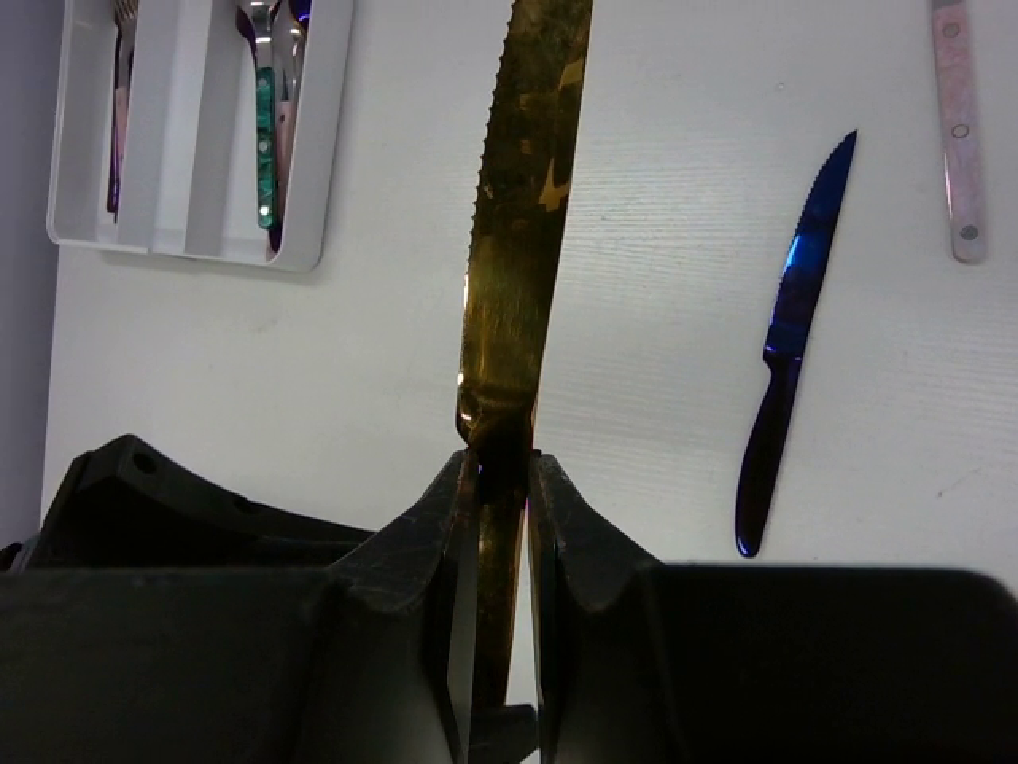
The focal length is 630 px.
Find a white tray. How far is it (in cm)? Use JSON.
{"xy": [175, 252], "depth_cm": 45.6}
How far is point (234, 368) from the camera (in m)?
0.480
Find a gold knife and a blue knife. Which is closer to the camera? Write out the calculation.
Gold knife: at (525, 239), depth ~ 12.3 cm
Blue knife: at (788, 335), depth ~ 31.0 cm
Depths: 12.3 < 31.0
Answer: gold knife
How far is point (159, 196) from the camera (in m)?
0.510
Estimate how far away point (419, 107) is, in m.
0.407
